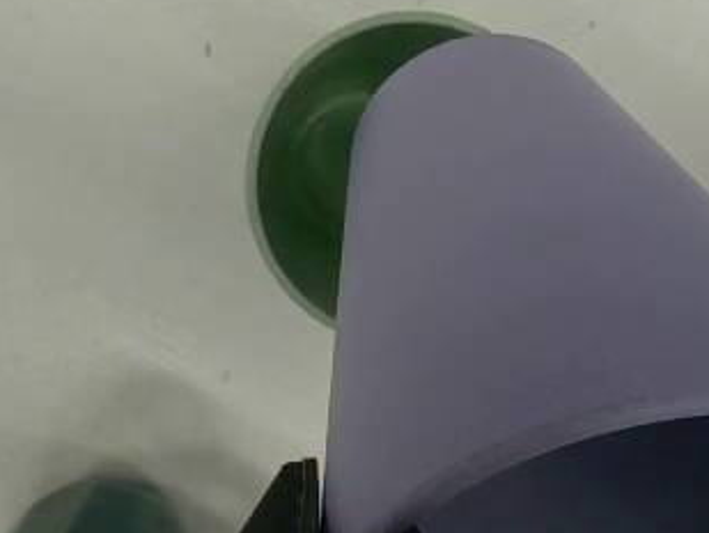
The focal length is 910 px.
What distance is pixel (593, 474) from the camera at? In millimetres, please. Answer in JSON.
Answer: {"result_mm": 169}
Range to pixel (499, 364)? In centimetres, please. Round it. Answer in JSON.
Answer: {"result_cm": 10}
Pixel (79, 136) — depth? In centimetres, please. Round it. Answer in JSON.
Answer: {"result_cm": 35}
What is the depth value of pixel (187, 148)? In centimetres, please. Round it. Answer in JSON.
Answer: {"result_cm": 36}
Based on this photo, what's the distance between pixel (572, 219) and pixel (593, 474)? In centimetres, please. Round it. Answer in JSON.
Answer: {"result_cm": 6}
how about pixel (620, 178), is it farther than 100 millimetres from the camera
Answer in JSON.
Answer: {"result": true}
